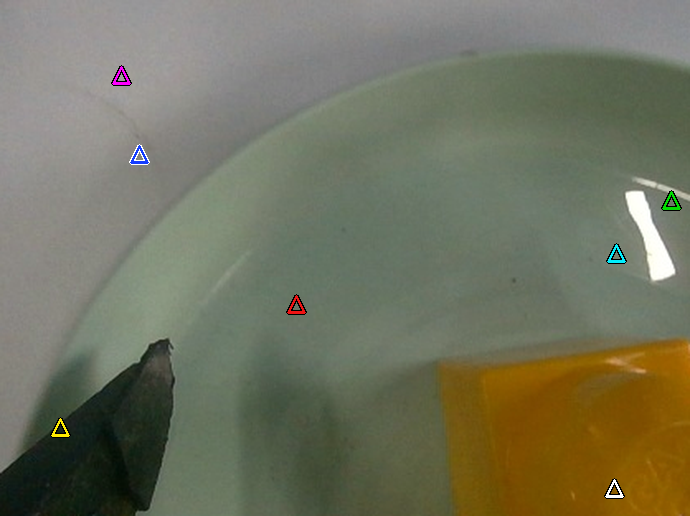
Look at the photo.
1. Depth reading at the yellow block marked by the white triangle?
64 millimeters
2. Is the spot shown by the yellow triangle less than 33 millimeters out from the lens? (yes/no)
no
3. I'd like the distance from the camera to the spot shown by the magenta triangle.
138 millimeters
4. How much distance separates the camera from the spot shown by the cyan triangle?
128 millimeters
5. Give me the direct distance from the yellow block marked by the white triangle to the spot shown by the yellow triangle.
63 millimeters
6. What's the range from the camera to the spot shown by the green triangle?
128 millimeters
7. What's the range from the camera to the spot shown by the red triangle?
125 millimeters
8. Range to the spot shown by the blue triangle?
136 millimeters
